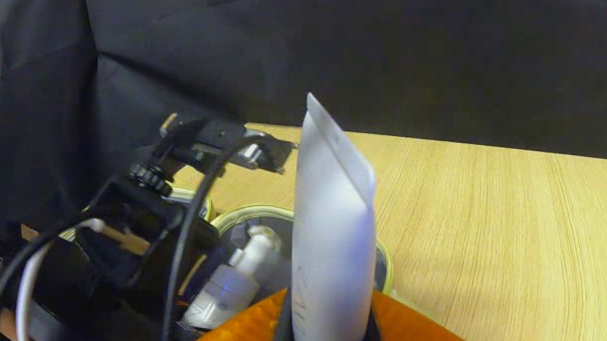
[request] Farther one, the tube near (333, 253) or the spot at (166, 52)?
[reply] The spot at (166, 52).
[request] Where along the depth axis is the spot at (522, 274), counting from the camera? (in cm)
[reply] 27.5 centimeters.
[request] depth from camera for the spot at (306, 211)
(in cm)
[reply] 9.7 centimeters.
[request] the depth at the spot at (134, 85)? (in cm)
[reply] 71.5 centimeters.
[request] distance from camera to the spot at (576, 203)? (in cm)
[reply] 33.0 centimeters.
